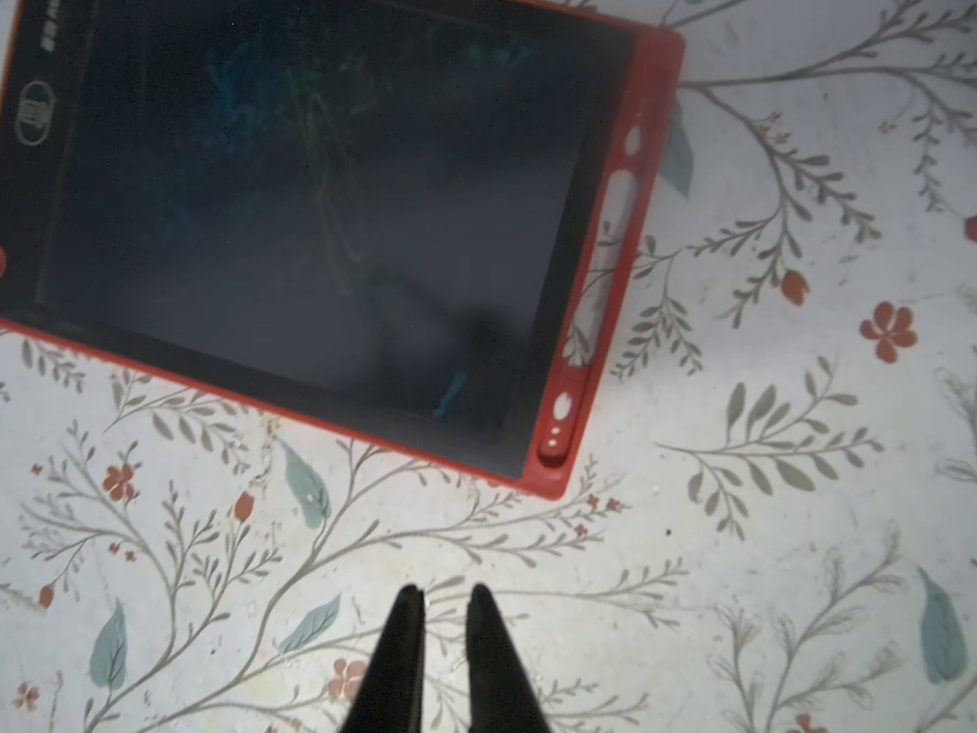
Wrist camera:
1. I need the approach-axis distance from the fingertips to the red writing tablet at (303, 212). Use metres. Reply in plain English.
Measured along the approach axis, the fingertips are short of the red writing tablet at (303, 212) by 0.094 metres.
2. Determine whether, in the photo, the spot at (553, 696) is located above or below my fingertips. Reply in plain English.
In the photo, the spot at (553, 696) is below the fingertips.
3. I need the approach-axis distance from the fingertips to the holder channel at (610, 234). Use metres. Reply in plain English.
Measured along the approach axis, the fingertips are short of the holder channel at (610, 234) by 0.087 metres.
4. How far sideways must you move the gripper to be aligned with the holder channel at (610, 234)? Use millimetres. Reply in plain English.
In the left-right direction, the holder channel at (610, 234) is displaced from the claw by 51 millimetres right.
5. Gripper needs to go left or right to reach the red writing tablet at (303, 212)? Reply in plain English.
Compared with the jaws, the red writing tablet at (303, 212) is off to the left.
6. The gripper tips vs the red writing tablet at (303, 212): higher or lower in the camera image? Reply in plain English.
In the camera image, the gripper tips appear lower than the red writing tablet at (303, 212).
